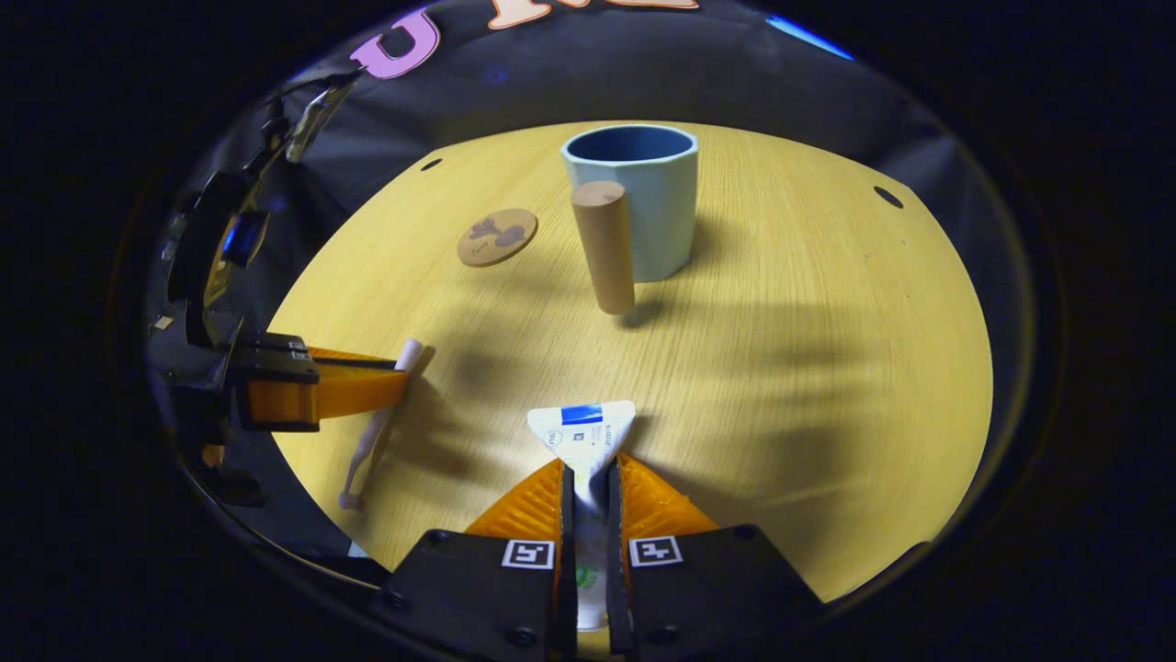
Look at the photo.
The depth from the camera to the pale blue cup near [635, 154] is 17 centimeters.
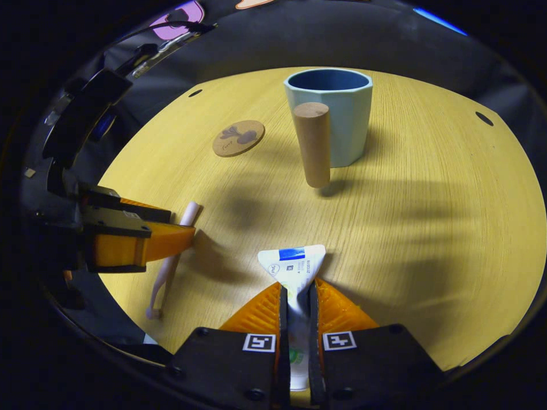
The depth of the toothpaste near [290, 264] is 13 centimeters.
